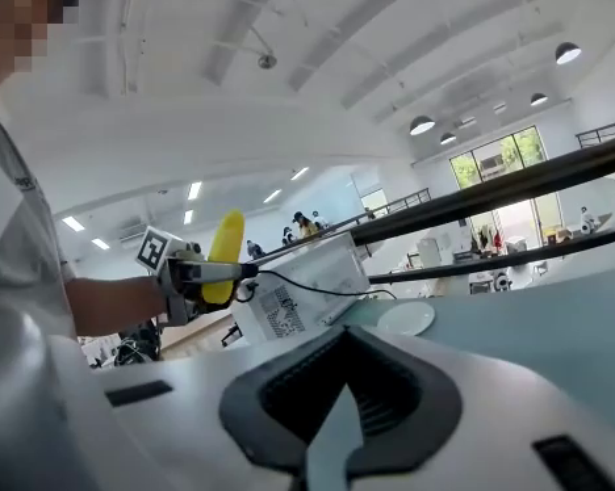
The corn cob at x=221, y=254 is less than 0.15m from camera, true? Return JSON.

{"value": false}

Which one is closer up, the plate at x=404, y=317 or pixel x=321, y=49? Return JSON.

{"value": "plate at x=404, y=317"}

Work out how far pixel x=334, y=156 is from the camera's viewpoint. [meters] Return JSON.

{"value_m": 3.510}

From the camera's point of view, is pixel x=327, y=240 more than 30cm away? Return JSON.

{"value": true}

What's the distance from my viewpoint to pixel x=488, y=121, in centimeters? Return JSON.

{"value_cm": 341.7}

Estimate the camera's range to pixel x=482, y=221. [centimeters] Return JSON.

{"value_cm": 506.0}

